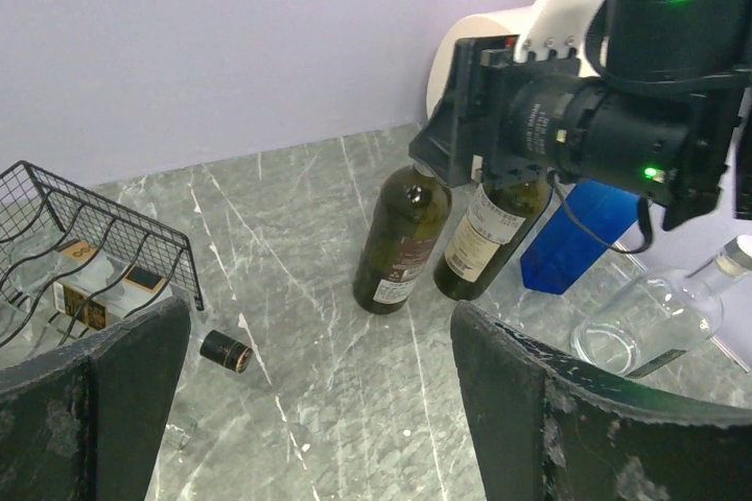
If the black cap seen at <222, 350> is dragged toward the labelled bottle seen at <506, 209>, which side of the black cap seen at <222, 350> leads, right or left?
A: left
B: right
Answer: B
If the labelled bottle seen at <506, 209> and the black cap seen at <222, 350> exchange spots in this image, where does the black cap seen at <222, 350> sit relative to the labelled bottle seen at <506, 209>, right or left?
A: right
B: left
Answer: A
